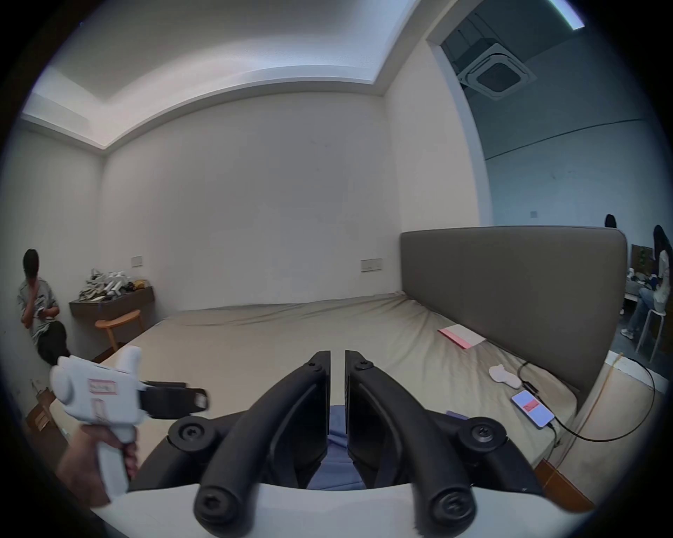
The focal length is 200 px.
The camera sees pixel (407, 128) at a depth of 1.198 m.
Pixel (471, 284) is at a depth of 0.800 m.
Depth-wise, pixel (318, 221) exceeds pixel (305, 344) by 0.585 m.
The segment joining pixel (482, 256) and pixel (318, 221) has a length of 1.125 m.
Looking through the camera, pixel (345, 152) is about 1.437 m away.
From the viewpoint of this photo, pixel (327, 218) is 1.484 m away.
